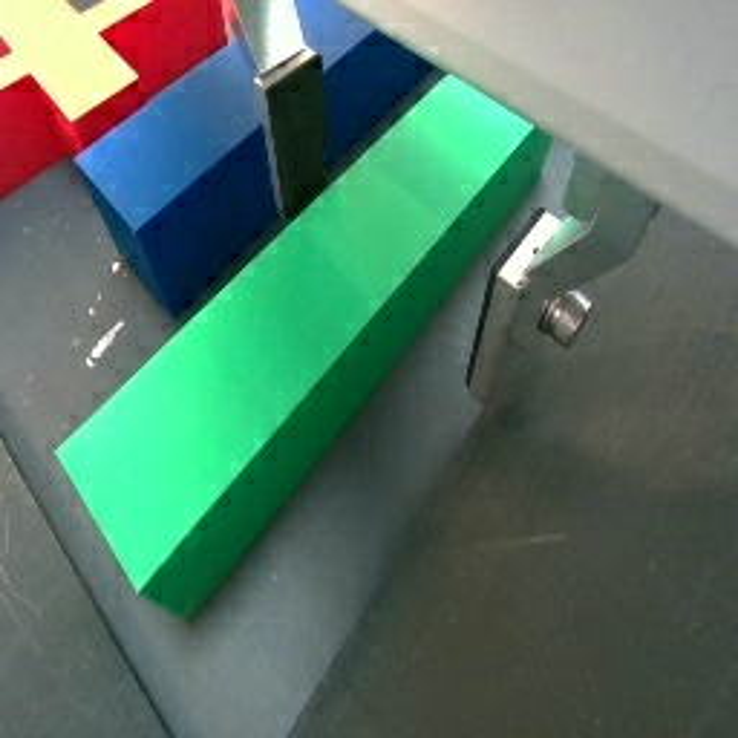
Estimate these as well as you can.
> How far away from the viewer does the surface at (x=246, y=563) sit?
0.139 m
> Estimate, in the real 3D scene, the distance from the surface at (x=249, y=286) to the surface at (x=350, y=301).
0.030 m
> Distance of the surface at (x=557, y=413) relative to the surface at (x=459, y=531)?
0.038 m
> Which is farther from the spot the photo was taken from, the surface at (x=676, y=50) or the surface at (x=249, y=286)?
The surface at (x=249, y=286)
